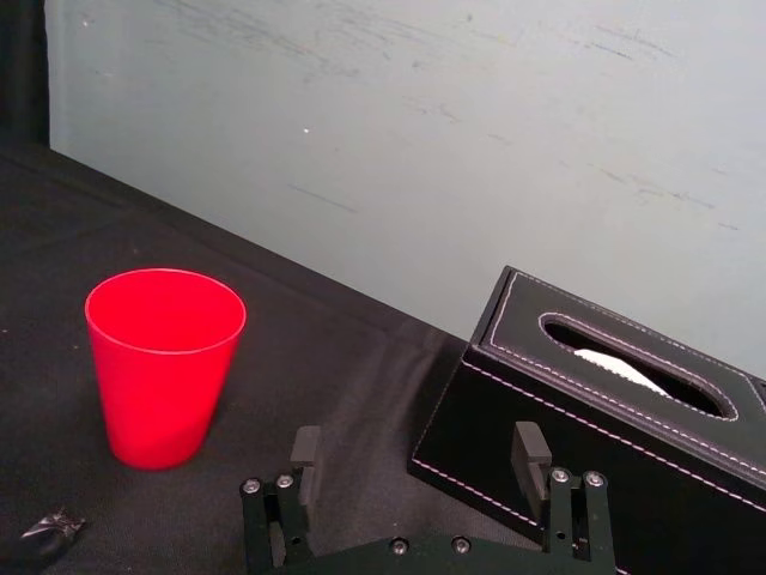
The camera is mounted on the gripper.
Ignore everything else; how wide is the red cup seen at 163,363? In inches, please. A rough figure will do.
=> That'd be about 2 in.
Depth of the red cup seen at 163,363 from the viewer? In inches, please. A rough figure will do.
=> Depth: 7 in.
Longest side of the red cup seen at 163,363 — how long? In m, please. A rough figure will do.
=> That's around 0.09 m.
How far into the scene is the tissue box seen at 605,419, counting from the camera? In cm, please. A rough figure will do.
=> The camera is 22 cm from the tissue box seen at 605,419.
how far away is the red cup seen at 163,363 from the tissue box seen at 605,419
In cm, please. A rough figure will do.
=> Best guess: 19 cm.
